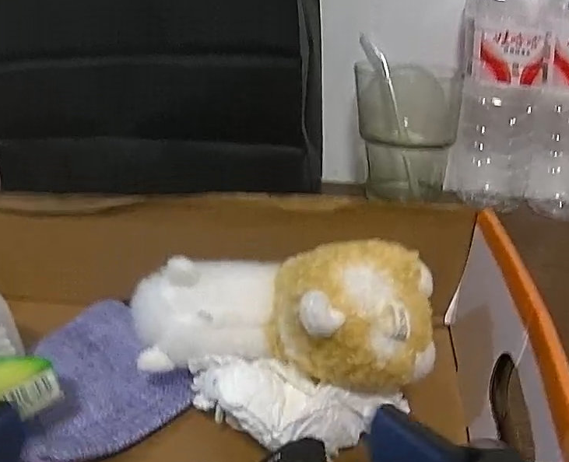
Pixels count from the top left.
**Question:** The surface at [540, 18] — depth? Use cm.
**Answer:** 38.5 cm

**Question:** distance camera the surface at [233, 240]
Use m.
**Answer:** 0.296 m

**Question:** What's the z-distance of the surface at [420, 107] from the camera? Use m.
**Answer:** 0.448 m

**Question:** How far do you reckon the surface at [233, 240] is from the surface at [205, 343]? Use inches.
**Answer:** 2.9 in

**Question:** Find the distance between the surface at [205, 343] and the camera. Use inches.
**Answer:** 9.3 in

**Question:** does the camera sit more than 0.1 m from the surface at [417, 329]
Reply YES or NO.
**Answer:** YES

